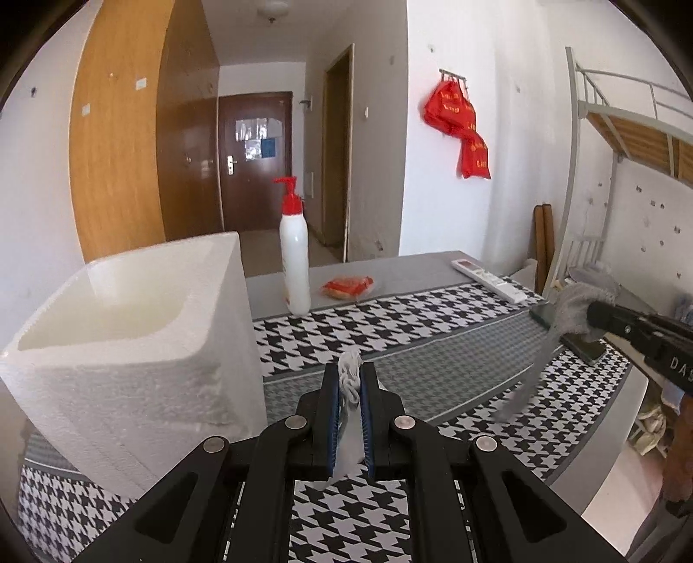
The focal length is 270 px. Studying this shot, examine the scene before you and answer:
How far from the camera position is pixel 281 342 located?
1.120 ft

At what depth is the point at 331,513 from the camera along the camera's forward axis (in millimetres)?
157

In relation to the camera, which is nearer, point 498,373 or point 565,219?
point 498,373

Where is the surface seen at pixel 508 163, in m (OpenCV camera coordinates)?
(1.138, -0.979, 1.457)

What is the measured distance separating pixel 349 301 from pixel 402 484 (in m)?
0.299

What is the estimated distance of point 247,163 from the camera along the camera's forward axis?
3117 mm

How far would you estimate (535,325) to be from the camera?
37.4 centimetres

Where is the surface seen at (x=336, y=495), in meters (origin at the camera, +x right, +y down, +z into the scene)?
(-0.010, 0.154, 0.171)

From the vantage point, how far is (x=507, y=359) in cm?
30.9

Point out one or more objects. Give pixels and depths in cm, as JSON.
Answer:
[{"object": "white foam box", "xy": [130, 312], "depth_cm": 20.3}, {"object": "white ribbed cloth", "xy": [349, 376], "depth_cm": 11.7}]

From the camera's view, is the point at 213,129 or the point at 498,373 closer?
the point at 498,373

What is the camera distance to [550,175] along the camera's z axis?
1.642 m

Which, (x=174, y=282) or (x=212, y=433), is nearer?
(x=212, y=433)

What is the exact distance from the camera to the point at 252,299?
438 millimetres

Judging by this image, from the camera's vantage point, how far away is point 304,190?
351.4cm

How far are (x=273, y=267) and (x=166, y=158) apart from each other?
1513 mm

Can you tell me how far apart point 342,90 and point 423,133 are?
1.571 metres

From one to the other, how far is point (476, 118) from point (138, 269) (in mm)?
1801
